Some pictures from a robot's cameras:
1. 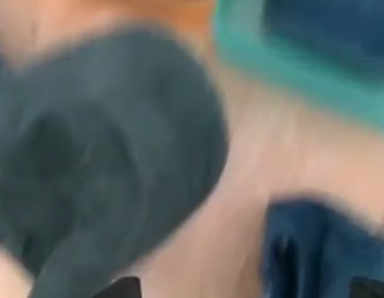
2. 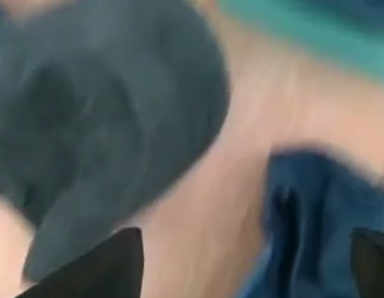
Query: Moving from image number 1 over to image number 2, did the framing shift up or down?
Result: down
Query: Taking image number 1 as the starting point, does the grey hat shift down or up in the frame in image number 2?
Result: up
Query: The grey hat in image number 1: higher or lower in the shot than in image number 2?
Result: lower
